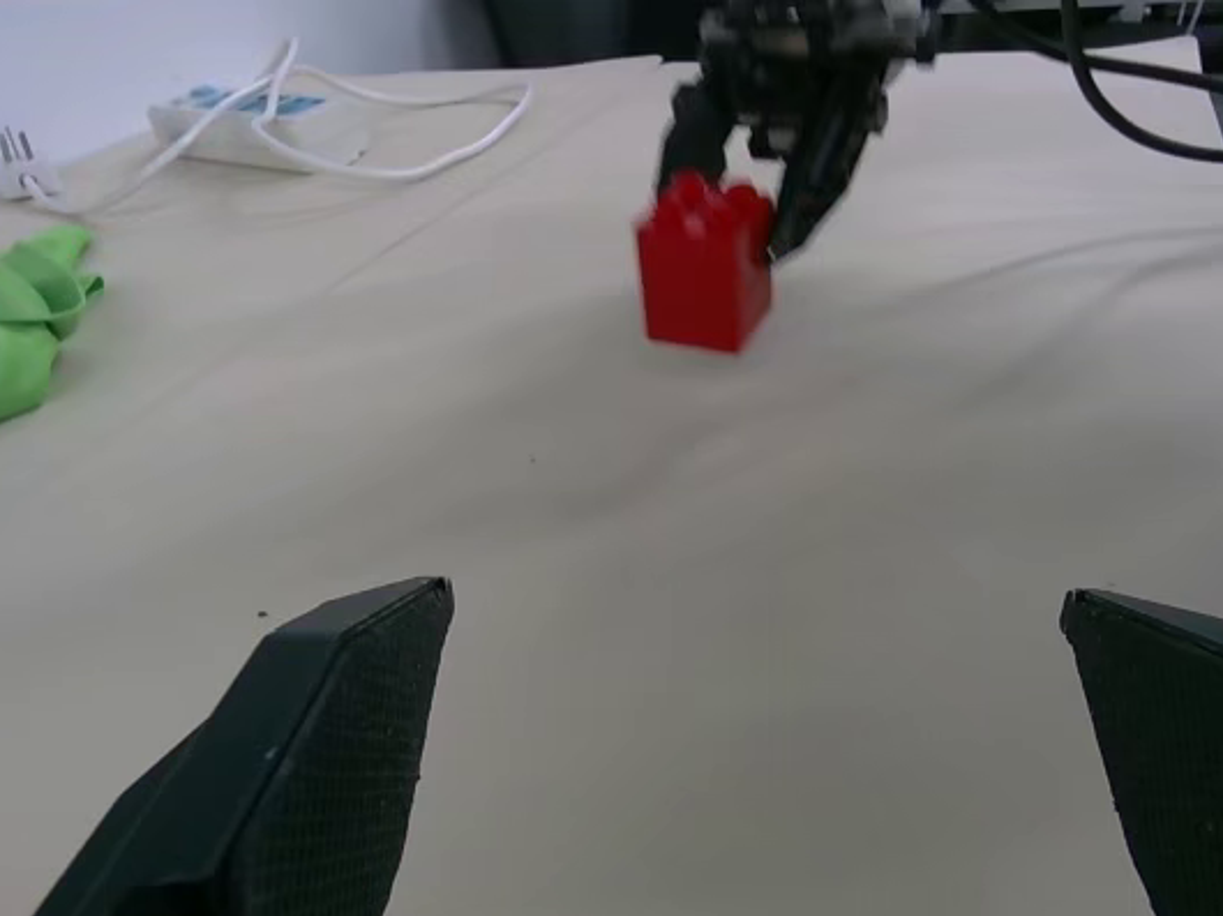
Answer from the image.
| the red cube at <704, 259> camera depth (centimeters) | 33.2 |
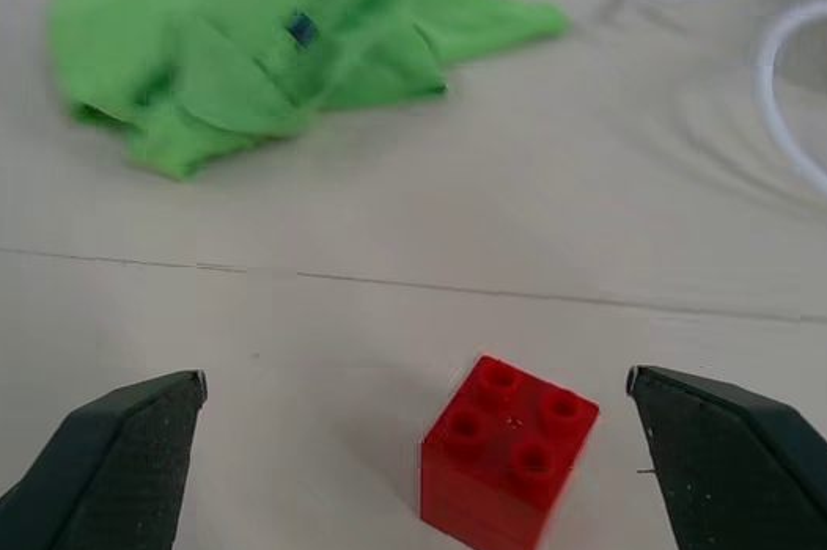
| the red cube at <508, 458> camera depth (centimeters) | 13.7 |
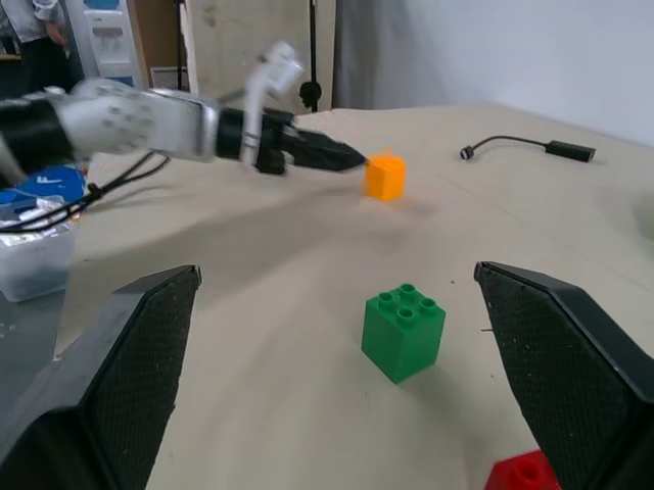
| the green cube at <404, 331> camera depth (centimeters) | 20.4 |
